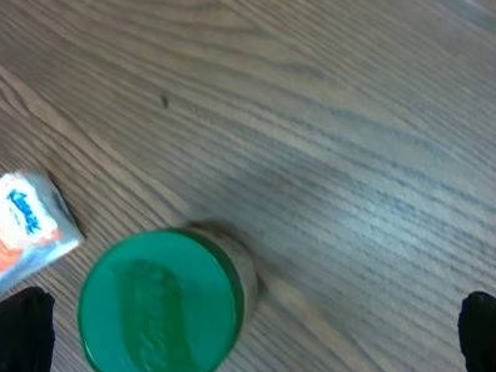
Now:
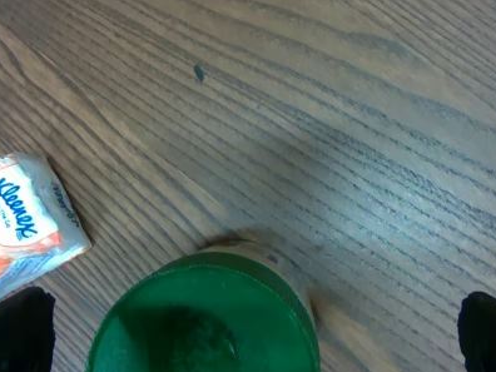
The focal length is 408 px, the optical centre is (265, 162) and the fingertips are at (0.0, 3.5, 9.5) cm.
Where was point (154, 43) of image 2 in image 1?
[129, 79]
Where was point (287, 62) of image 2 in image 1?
[233, 87]
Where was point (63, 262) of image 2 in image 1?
[62, 254]
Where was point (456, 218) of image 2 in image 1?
[369, 202]
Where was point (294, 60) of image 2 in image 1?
[239, 86]
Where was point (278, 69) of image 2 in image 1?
[226, 94]
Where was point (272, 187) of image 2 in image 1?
[225, 186]
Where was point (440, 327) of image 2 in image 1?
[360, 289]
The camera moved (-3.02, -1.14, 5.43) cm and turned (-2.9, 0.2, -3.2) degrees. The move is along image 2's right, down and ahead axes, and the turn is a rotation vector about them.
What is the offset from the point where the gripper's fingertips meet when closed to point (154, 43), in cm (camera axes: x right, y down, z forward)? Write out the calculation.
Match in image 1: (129, 79)
Lens distortion: small
Corrected for the turn = (129, 79) rotated by (2.9, -0.2, 3.2) degrees = (131, 50)
Parallax in x = 131 − 154 = -23 px
Pixels from centre = 131 − 265 = -134 px
Depth = (focal length × move right − pixels from centre × move ahead) ÷ parallax = (408 × (-3.02) − (-134) × 5.43) ÷ (-23) = (-1232.16 − (-727.62)) ÷ (-23) = -504.54 ÷ (-23) = 21.9 cm
Right of the camera = (x − centre x) × depth ÷ focal length = (154 − 265) × 21.9 ÷ 408 = -6.0 cm
Down from the camera = (y − centre y) × depth ÷ focal length = (43 − 162) × 21.9 ÷ 408 = -6.4 cm
From the fingertips = (right, down, depth) − fingertips = (-6.0, -6.4, 21.9) − (0.0, 3.5, 9.5) = (-6.0, -9.9, 12.4) cm
Is that point where the fingertips would close? no
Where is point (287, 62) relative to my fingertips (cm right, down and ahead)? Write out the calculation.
Match in image 1: (233, 87)
Lens distortion: small
Corrected for the turn = (233, 87) rotated by (2.9, -0.2, 3.2) degrees = (236, 64)
Parallax in x = 236 − 287 = -51 px
Pixels from centre = 236 − 265 = -29 px
Depth = (focal length × move right − pixels from centre × move ahead) ÷ parallax = (408 × (-3.02) − (-29) × 5.43) ÷ (-51) = (-1232.16 − (-157.47)) ÷ (-51) = -1074.69 ÷ (-51) = 21.1 cm
Right of the camera = (x − centre x) × depth ÷ focal length = (287 − 265) × 21.1 ÷ 408 = 1.1 cm
Down from the camera = (y − centre y) × depth ÷ focal length = (62 − 162) × 21.1 ÷ 408 = -5.2 cm
From the fingertips = (right, down, depth) − fingertips = (1.1, -5.2, 21.1) − (0.0, 3.5, 9.5) = (1.1, -8.7, 11.6) cm
Is that point where the fingertips would close? no
